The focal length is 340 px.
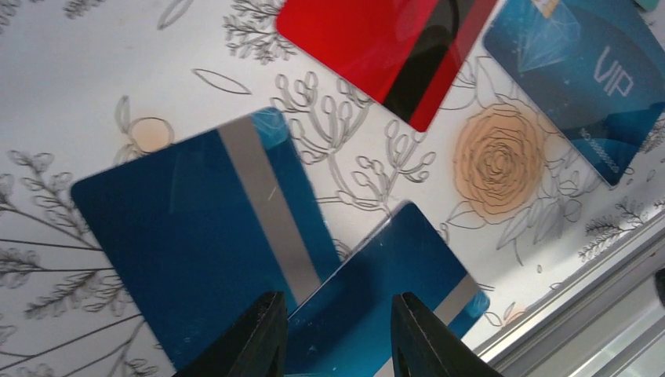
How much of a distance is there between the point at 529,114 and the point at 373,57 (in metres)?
0.061

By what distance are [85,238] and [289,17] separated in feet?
0.244

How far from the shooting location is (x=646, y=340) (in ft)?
0.510

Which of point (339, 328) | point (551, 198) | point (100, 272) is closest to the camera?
point (100, 272)

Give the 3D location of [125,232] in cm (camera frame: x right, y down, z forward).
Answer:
(-5.2, 1.1, 8.3)

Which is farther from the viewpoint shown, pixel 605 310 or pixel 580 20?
pixel 605 310

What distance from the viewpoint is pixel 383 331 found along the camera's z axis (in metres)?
0.111

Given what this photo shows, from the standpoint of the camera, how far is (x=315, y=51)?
0.299 ft

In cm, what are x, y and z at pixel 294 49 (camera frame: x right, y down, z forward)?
(-1.0, -3.6, 8.9)

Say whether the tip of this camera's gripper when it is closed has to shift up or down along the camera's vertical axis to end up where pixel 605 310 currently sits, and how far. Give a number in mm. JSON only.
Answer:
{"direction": "down", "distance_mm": 18}

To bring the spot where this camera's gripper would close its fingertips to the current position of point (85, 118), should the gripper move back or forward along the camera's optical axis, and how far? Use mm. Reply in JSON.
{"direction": "back", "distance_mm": 18}

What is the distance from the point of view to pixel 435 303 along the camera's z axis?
11.6 centimetres

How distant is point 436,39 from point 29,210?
114 millimetres

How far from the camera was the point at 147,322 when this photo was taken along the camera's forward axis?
88mm

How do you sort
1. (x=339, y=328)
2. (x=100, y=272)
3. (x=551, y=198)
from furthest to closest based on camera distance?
1. (x=551, y=198)
2. (x=339, y=328)
3. (x=100, y=272)

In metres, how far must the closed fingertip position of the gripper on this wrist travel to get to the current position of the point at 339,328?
0.014

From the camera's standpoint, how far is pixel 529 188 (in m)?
0.122

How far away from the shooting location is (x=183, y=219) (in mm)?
87

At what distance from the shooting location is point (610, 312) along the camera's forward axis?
0.146 m

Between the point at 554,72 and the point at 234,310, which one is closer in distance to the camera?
the point at 234,310

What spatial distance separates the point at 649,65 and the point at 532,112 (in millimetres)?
60

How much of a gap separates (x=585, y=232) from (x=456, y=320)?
66 millimetres

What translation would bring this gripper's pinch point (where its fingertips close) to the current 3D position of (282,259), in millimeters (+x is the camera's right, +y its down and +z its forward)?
(-16, -14, 2)

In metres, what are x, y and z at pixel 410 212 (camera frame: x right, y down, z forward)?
(0.024, 0.008, 0.108)

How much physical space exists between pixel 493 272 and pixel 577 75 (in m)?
0.077

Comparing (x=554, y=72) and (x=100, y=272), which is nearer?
(x=100, y=272)

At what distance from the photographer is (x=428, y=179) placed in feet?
0.354
